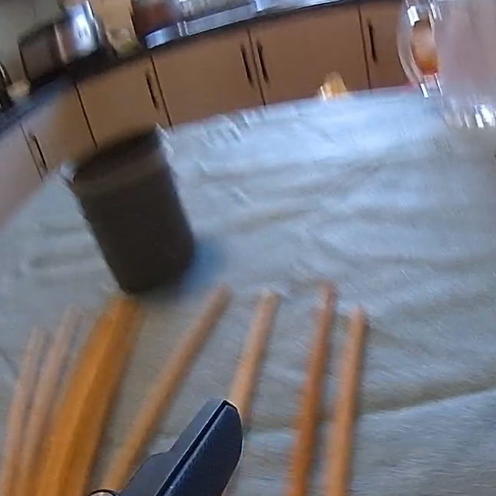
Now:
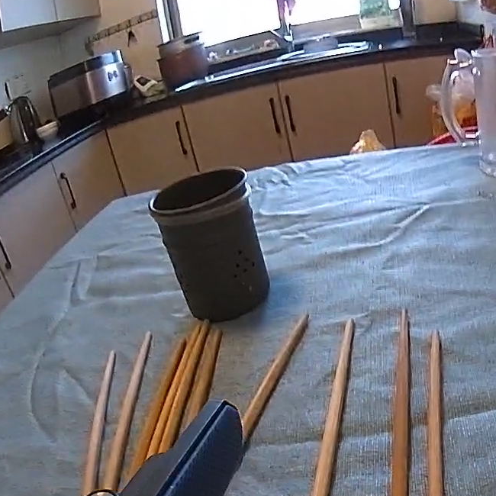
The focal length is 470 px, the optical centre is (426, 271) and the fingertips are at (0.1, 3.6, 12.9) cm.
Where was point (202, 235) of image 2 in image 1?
[120, 204]
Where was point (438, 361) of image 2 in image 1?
[359, 343]
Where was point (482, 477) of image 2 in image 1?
[392, 492]
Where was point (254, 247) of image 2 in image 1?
[175, 213]
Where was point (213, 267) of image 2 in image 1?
[131, 236]
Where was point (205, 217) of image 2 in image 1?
[124, 185]
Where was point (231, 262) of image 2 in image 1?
[149, 230]
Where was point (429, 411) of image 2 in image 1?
[342, 405]
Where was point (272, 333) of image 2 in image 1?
[192, 307]
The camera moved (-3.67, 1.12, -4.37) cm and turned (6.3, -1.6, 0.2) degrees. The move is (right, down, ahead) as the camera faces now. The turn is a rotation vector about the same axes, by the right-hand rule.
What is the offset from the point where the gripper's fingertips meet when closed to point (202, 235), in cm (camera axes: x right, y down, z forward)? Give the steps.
Match in image 1: (120, 204)
Lens distortion: too large to triangulate
Estimated depth ≈ 30.8 cm
Right of the camera ≈ -16.0 cm
Down from the camera ≈ -2.6 cm
From the fingertips = (right, down, depth) - fingertips = (-16.0, -2.6, 30.8) - (0.1, 3.6, 12.9) = (-16.1, -6.2, 17.9) cm
Between the fingers? no
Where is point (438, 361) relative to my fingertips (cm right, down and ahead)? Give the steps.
Match in image 1: (359, 343)
Lens distortion: small
With the camera's turn undone = (359, 343) rotated by (-6.3, 1.6, -0.2) degrees = (371, 397)
Shift in x = 371 - 438 = -67 px
Pixels from centre = 371 - 426 = -55 px
Depth = (focal length × move right - pixels from centre × move ahead) / shift = (470 × (-3.67) - (-55) × (-4.37)) / (-67) = (-1724.9 - 240.35) / (-67) = -1965.25 / (-67) = 29.3 cm
Right of the camera = (x - centre x) × depth / focal length = (438 - 426) × 29.3 / 470 = 0.7 cm
Down from the camera = (y - centre y) × depth / focal length = (361 - 271) × 29.3 / 470 = 5.6 cm
From the fingertips = (right, down, depth) - fingertips = (0.7, 5.6, 29.3) - (0.1, 3.6, 12.9) = (0.6, 2.0, 16.4) cm
Between the fingers? no
